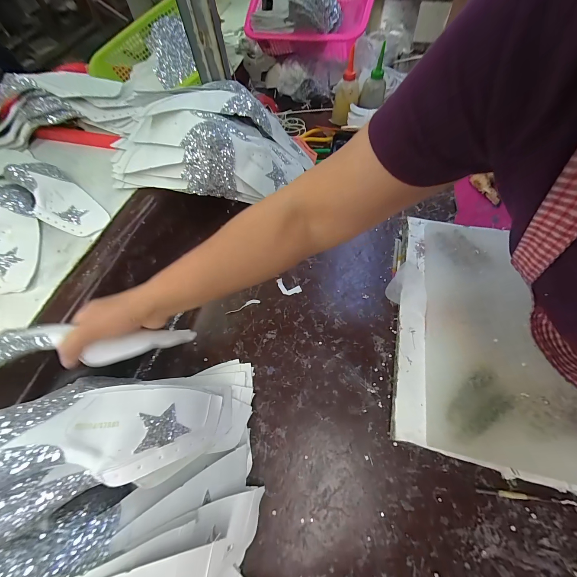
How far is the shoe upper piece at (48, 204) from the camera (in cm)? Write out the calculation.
Opposite edges: (4, 177), (110, 219)
Actual span ≈ 21.7 cm
Span in pixels = √((110 - 4)² + (219 - 177)²) = 114 px
Focal length ≈ 250 px
Depth = focal length × actual span / span in pixels = 250 × 21.7 / 114 = 47.6 cm
